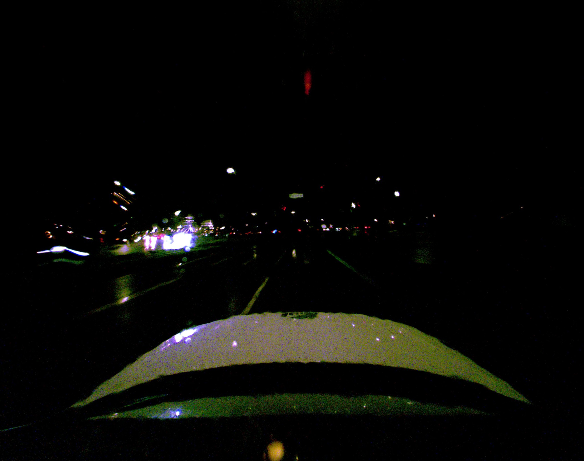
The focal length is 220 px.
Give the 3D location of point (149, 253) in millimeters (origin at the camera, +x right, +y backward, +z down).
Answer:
(-10283, -15286, 1697)

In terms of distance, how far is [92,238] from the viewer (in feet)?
84.5

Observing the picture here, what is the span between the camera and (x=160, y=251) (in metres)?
17.0

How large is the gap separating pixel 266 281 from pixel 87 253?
74.1 ft

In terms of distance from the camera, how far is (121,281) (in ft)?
23.1

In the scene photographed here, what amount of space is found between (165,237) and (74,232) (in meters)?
26.3

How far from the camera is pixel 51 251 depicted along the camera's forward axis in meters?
18.1

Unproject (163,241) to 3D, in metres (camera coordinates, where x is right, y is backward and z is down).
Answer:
(-26.56, -43.91, 2.45)

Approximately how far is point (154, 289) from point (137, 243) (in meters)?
41.6

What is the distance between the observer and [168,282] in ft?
22.1

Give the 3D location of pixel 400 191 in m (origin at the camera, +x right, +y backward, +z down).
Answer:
(16.16, -33.85, -5.70)

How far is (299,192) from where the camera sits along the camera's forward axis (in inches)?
1033

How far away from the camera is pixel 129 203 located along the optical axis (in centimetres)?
2615

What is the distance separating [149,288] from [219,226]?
17.9 metres

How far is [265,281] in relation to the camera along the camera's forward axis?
675 centimetres

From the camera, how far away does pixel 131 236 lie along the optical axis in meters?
39.0
